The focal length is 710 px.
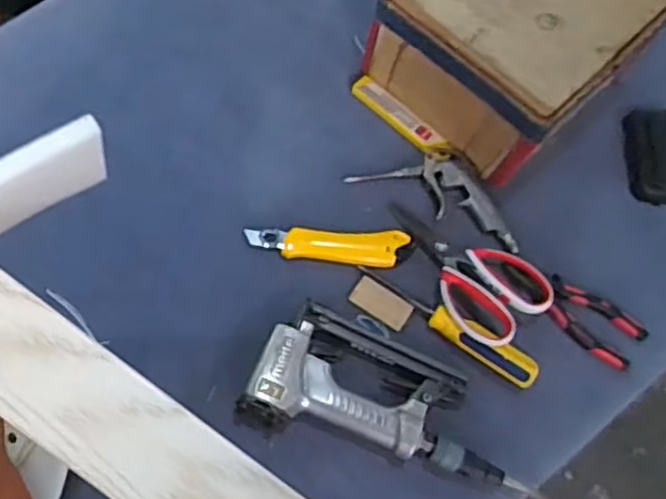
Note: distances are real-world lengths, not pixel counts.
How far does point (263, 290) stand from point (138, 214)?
17.2cm

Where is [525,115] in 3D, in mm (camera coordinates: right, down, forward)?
(178, -125, 730)

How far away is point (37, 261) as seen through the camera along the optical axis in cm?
74.7

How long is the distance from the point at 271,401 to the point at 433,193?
307 mm

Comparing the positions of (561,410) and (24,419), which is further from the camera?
(561,410)

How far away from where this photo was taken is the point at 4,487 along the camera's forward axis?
0.969 feet

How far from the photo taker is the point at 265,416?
670 millimetres

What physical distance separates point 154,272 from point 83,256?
8.5 cm

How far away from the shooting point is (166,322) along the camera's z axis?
2.437 feet

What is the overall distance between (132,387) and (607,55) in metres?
0.687

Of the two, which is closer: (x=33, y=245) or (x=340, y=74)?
(x=33, y=245)

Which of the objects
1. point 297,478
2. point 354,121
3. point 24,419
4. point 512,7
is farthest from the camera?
point 354,121

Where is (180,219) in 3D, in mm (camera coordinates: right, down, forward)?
(-173, -33, 785)

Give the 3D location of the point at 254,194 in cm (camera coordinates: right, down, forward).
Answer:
(-9.1, -6.1, 79.6)

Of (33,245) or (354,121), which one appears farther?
(354,121)

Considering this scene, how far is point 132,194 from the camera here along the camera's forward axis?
789 mm

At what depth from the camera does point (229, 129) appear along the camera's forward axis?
2.678 feet

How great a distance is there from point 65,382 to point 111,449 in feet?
0.092

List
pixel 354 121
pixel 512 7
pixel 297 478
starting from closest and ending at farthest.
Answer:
pixel 297 478 → pixel 512 7 → pixel 354 121

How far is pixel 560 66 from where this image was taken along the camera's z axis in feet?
2.534

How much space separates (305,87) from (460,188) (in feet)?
0.690

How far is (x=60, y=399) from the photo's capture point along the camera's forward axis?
0.740ft

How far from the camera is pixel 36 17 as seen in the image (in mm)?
839
